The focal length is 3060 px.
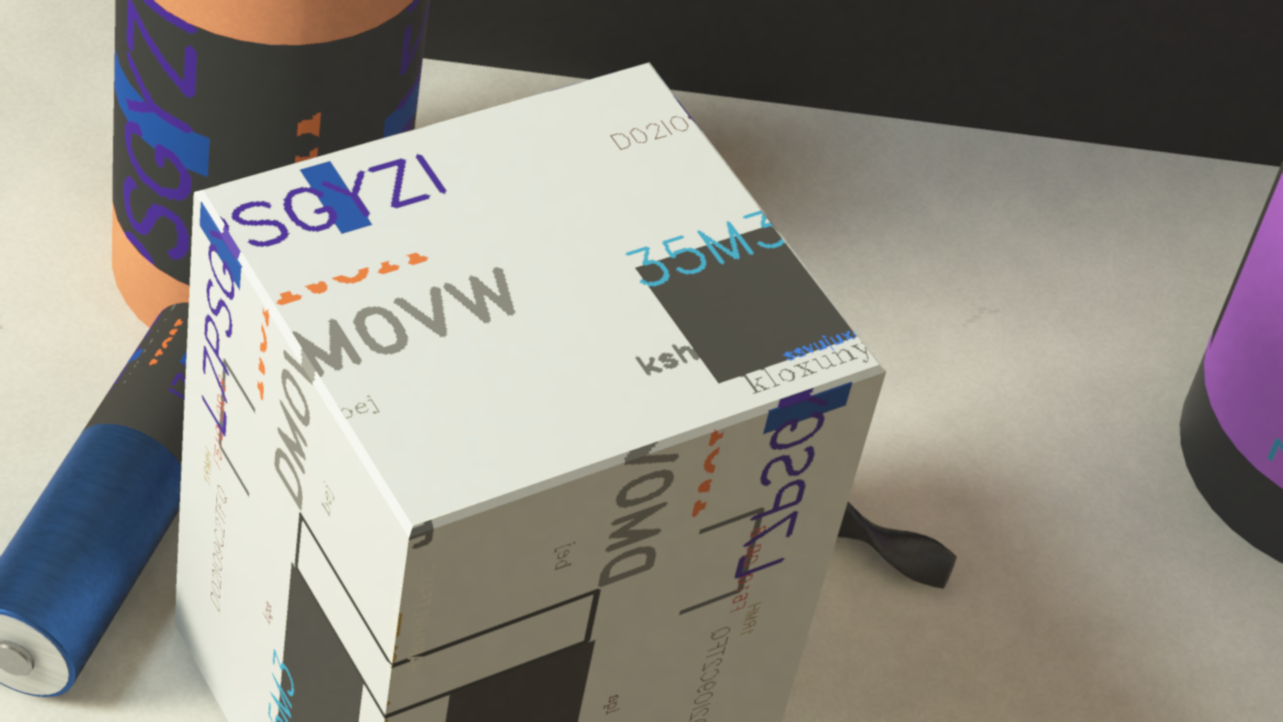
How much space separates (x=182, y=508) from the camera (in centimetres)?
42.5

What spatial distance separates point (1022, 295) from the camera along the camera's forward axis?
51.7 centimetres

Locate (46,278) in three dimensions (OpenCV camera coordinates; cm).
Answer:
(-9.5, -1.3, 48.9)

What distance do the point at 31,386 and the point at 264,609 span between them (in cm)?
8.6

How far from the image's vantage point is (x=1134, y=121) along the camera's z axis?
1.775 ft

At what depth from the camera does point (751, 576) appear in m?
0.397

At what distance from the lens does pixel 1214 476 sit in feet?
1.601

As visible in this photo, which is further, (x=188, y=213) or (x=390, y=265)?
(x=188, y=213)

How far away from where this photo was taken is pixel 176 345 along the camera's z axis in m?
0.459

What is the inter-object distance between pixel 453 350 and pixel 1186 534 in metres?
0.164

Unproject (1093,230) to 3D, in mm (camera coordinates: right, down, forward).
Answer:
(78, -23, 530)

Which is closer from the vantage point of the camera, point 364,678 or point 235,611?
point 364,678

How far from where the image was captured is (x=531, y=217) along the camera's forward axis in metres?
0.385

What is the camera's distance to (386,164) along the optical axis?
15.26 inches

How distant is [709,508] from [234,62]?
0.106m

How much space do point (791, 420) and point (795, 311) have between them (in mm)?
15

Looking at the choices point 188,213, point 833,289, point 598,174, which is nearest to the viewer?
point 598,174
